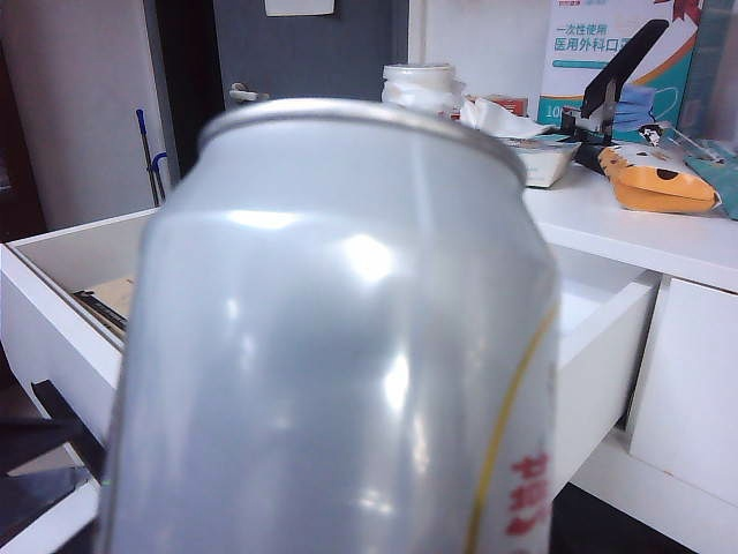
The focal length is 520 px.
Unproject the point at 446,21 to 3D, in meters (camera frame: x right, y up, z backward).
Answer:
(0.146, 0.522, -1.085)

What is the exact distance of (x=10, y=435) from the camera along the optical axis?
340mm

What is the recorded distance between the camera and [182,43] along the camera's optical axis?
1.591m

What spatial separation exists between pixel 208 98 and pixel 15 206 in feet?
2.733

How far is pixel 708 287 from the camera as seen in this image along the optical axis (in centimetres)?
41.2

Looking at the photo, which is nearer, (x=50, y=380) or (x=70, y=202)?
(x=50, y=380)

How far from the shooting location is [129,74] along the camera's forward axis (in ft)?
6.711

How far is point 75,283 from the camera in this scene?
2.004 ft

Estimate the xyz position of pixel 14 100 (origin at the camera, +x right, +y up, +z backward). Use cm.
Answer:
(-124.8, 60.2, -181.1)

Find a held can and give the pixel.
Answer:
(333, 335)

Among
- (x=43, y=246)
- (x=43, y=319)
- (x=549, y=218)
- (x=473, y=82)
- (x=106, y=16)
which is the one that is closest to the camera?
(x=43, y=319)

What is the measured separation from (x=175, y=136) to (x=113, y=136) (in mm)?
577

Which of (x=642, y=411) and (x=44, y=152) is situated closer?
(x=642, y=411)

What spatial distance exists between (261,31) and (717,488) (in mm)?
1421

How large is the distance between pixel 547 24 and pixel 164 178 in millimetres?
1709

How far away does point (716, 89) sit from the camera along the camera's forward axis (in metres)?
0.804

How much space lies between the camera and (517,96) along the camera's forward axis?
3.365 feet

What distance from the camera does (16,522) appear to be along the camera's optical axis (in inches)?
15.29
